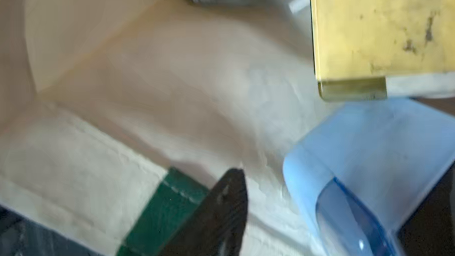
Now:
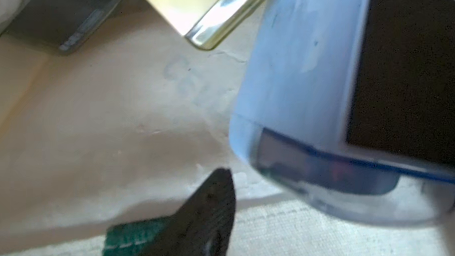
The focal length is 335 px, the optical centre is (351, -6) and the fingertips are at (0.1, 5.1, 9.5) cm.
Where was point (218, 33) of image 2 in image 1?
[337, 95]
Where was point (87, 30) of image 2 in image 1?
[222, 2]
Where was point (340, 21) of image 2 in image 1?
[429, 159]
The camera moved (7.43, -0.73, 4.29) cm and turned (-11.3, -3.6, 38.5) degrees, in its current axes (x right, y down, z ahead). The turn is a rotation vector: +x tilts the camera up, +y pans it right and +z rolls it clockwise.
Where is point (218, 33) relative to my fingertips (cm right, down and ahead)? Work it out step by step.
Match in image 1: (337, 95)
Lens distortion: small
Without the rotation = (337, 95) rotated by (11.3, 3.6, -38.5) degrees = (400, 12)
Shift in x = 400 - 218 = 182 px
Pixels from centre = 400 - 351 = 49 px
Depth = (focal length * move right - pixels from centre * move ahead) / shift = (335 * 7.43 - 49 * 4.29) / 182 = (2489.05 - 210.21) / 182 = 2278.84 / 182 = 12.5 cm
Right of the camera = (x - centre x) * depth / focal length = (218 - 351) * 12.5 / 335 = -5.0 cm
Down from the camera = (y - centre y) * depth / focal length = (33 - (-6)) * 12.5 / 335 = 1.5 cm
Offset = (right, down, depth) - fingertips = (-5.0, 1.5, 12.5) - (0.1, 5.1, 9.5) = (-5.1, -3.6, 3.0) cm
Between the fingers? no
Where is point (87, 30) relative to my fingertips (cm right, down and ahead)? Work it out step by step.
Match in image 1: (222, 2)
Lens distortion: small
Without the rotation = (222, 2) rotated by (11.3, 3.6, -38.5) degrees = (256, 11)
Shift in x = 256 - 87 = 169 px
Pixels from centre = 256 - 351 = -95 px
Depth = (focal length * move right - pixels from centre * move ahead) / shift = (335 * 7.43 - (-95) * 4.29) / 169 = (2489.05 - (-407.55)) / 169 = 2896.6 / 169 = 17.1 cm
Right of the camera ~ -13.5 cm
Down from the camera ~ 1.7 cm
Offset = (right, down, depth) - fingertips = (-13.5, 1.7, 17.1) - (0.1, 5.1, 9.5) = (-13.6, -3.4, 7.6) cm
Between the fingers? no
